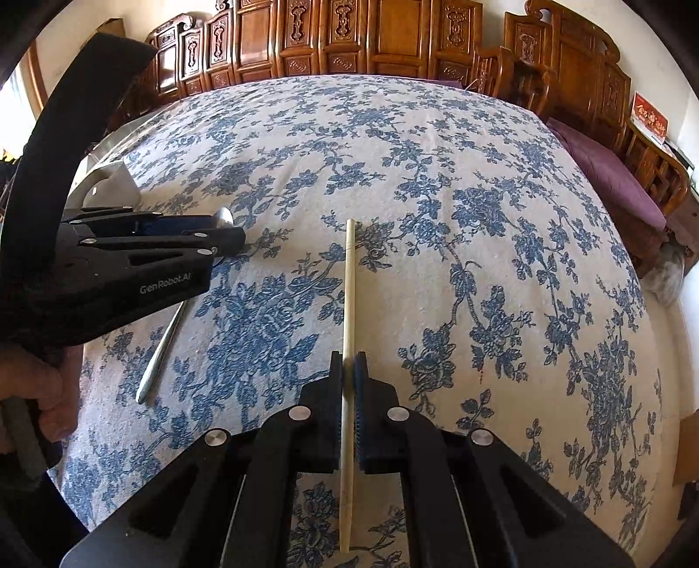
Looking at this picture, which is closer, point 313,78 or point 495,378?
point 495,378

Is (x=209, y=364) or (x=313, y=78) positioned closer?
(x=209, y=364)

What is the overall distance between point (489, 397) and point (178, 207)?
0.293 metres

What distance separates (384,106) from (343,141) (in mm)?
147

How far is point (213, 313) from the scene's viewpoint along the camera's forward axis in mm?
151

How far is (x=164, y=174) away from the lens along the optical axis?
0.262m

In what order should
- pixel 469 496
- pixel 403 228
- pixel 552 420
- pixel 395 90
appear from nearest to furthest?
1. pixel 469 496
2. pixel 552 420
3. pixel 403 228
4. pixel 395 90

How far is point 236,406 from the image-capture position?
12.1cm

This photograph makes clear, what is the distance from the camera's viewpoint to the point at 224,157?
261 mm

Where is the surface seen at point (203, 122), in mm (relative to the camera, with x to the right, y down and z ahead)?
(-262, -312, 361)

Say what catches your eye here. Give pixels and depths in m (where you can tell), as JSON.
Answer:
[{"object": "purple-cushioned bench", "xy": [612, 184]}, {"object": "spoon handle", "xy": [161, 344], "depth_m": 0.140}, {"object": "pale wooden chopstick", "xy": [349, 279], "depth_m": 0.153}]

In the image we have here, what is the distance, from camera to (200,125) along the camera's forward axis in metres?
0.353

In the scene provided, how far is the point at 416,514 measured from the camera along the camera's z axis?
0.042 m

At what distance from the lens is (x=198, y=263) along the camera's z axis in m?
0.098

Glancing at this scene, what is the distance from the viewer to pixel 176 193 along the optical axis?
230 millimetres

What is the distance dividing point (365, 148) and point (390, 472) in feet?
0.899

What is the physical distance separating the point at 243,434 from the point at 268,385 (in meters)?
0.056

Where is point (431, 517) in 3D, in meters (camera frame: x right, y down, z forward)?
(0.018, 0.047, 0.040)
